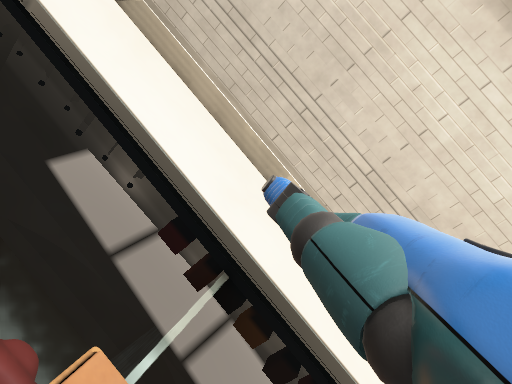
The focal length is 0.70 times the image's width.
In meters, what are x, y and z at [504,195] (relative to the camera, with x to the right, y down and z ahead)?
(1.546, 0.022, 2.243)

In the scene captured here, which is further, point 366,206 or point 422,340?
point 366,206

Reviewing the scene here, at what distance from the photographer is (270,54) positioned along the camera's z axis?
2.52m

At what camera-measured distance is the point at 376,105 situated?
2368 millimetres

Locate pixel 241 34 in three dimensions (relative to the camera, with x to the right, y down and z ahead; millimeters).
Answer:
(-103, -1116, 2556)

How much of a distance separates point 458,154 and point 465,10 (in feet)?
2.74

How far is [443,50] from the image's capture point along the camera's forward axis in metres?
2.16

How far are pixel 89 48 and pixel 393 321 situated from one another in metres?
0.72

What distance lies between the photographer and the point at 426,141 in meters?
2.32

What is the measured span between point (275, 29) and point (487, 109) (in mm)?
1431

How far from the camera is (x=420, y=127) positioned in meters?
2.31

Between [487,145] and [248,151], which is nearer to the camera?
[248,151]

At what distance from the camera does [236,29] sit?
8.397 feet

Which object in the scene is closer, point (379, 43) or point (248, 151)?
point (248, 151)

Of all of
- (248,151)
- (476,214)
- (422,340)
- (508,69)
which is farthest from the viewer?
(476,214)

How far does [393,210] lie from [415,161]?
365 mm

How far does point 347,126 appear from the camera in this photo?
2.46 m

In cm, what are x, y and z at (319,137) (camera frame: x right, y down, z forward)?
(44.9, -38.5, 254.8)

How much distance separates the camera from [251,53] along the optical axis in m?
2.56

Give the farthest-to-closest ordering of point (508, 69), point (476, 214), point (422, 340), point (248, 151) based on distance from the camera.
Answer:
point (476, 214) → point (508, 69) → point (248, 151) → point (422, 340)

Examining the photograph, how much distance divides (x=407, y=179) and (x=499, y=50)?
0.89 meters

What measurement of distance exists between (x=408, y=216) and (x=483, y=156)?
583 millimetres

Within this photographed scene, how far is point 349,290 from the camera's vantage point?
89 millimetres
